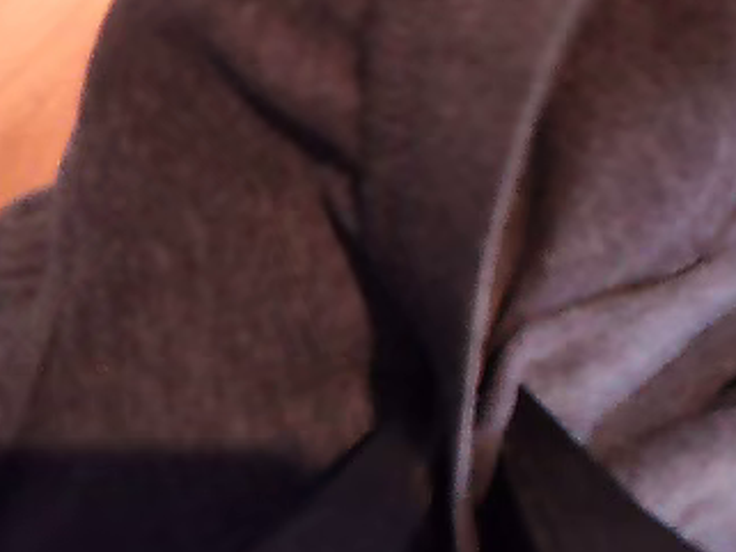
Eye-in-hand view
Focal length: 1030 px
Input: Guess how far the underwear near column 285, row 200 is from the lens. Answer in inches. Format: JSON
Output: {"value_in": 5.2}
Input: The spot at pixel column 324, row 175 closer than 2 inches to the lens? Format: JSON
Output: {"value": false}
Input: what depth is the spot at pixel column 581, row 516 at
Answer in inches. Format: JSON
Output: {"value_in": 3.7}
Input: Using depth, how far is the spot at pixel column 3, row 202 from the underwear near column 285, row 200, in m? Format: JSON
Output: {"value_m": 0.161}
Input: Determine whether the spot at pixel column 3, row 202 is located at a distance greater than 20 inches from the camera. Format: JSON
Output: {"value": false}
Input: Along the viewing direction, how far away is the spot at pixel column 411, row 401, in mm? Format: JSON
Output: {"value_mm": 126}
